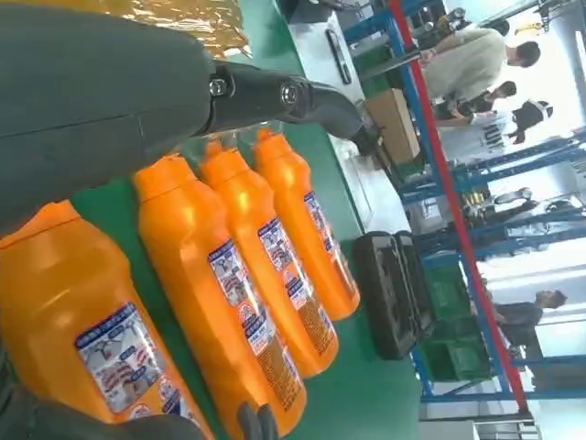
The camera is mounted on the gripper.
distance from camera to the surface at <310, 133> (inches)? 29.4 in
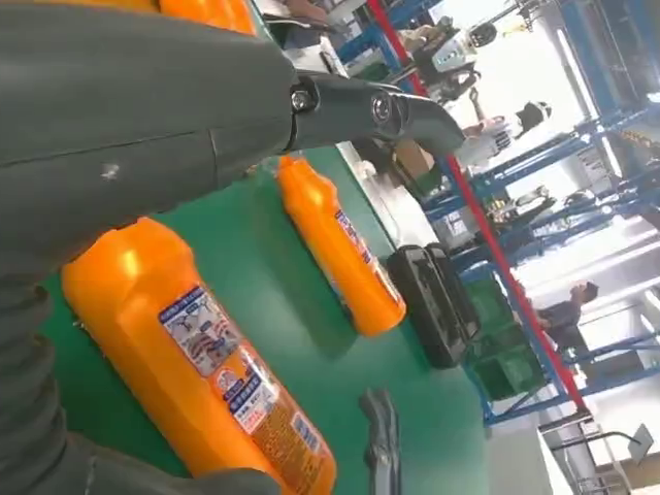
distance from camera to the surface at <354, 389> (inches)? 21.3 in
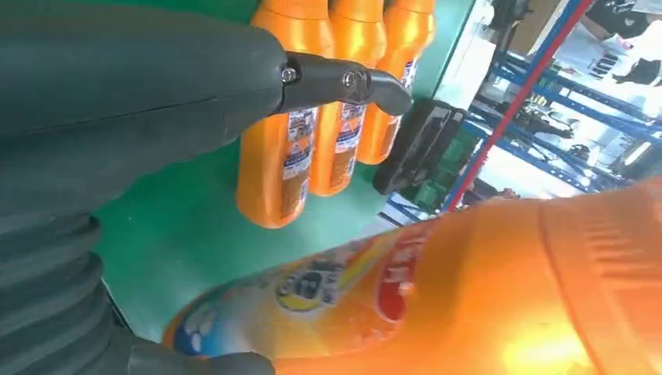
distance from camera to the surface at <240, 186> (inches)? 13.9 in
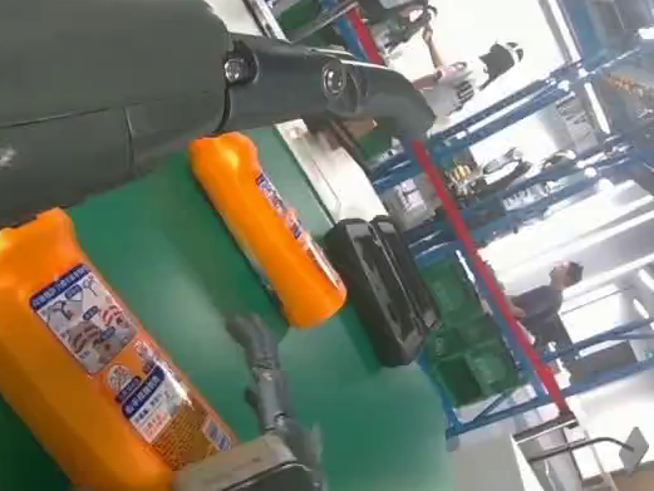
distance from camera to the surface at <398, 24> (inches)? 132.7 in
